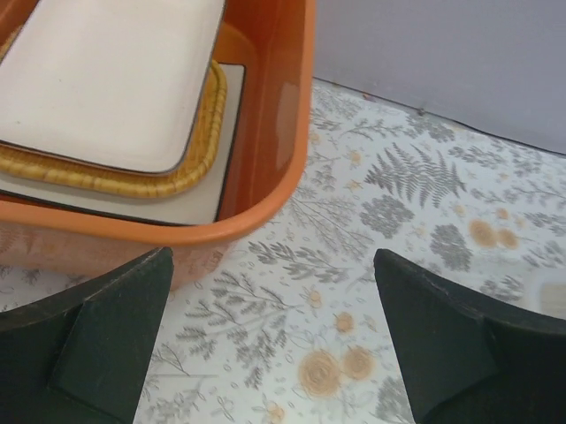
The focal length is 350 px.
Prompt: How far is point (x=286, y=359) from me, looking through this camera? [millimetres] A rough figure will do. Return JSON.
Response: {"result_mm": 312}

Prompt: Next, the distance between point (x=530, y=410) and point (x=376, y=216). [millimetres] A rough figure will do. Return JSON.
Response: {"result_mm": 354}

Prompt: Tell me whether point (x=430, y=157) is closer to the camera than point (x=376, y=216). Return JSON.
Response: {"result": false}

